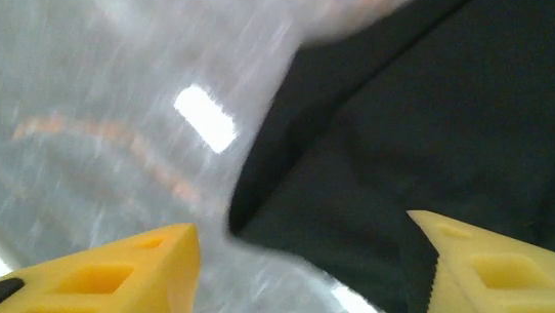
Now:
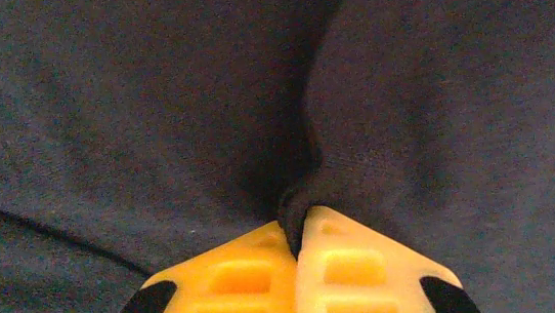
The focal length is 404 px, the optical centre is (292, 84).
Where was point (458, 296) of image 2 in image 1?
on the gripper
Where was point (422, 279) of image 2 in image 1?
on the gripper
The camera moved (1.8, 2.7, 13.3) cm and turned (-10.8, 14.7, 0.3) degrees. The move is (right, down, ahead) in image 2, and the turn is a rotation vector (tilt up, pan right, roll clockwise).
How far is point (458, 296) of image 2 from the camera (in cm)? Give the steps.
In image 1: it moves with the camera, so can't triangulate
Depth by eye ≈ 6.3 cm
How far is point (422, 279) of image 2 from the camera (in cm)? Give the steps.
In image 1: it moves with the camera, so can't triangulate
Depth by eye ≈ 6.8 cm
